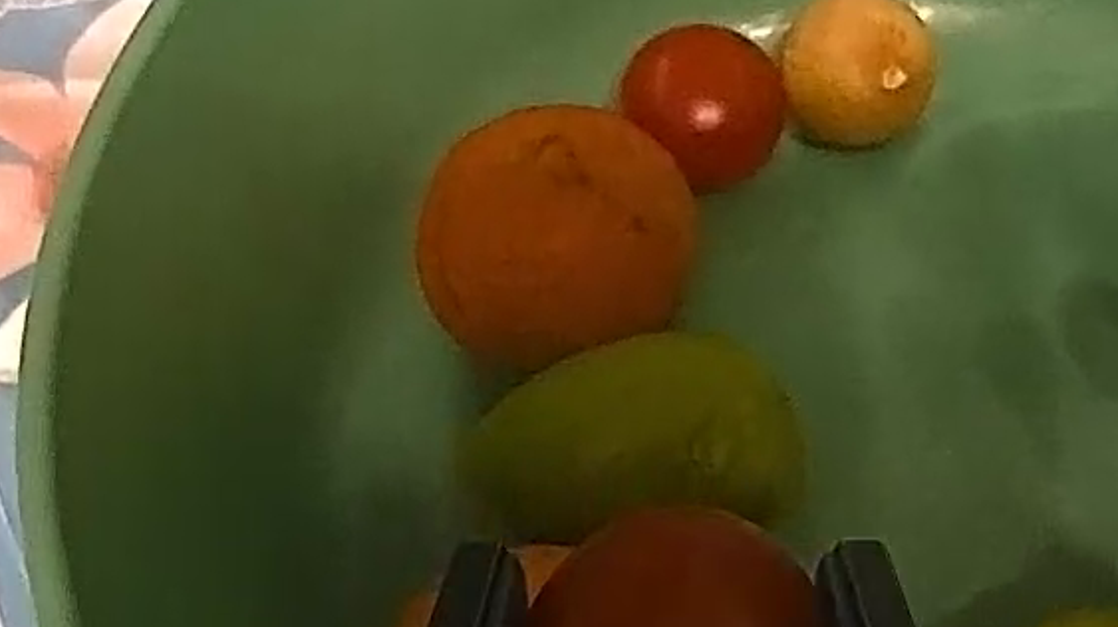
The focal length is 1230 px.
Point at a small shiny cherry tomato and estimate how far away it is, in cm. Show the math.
Pixel: (701, 104)
Edge pixels: (652, 35), (765, 163)
Span in pixels = sqrt((765 - 652)**2 + (163 - 35)**2) = 171 px
True span ~ 2.8 cm
Depth = focal length * true span / span in pixels = 1230 * 2.8 / 171 = 20.1 cm
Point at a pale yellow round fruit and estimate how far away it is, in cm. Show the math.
Pixel: (856, 66)
Edge pixels: (783, 84), (938, 50)
Span in pixels = sqrt((938 - 783)**2 + (84 - 50)**2) = 159 px
True span ~ 2.6 cm
Depth = focal length * true span / span in pixels = 1230 * 2.6 / 159 = 20.1 cm
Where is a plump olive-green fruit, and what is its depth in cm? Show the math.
Pixel: (636, 431)
Edge pixels: (462, 452), (800, 420)
Span in pixels = sqrt((800 - 462)**2 + (452 - 420)**2) = 340 px
True span ~ 4.5 cm
Depth = focal length * true span / span in pixels = 1230 * 4.5 / 340 = 16.3 cm
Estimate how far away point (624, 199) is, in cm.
17.0
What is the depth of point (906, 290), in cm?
19.1
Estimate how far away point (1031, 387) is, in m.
0.181
